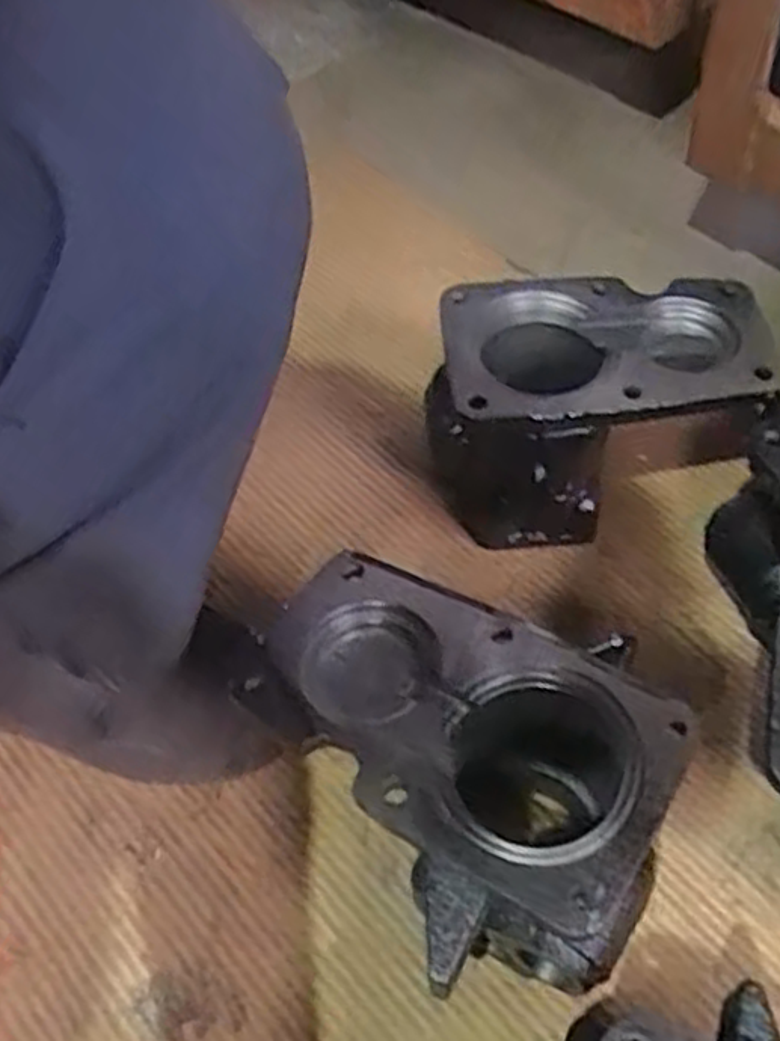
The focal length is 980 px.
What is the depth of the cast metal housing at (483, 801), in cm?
46.4
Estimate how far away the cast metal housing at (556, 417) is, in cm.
60.3
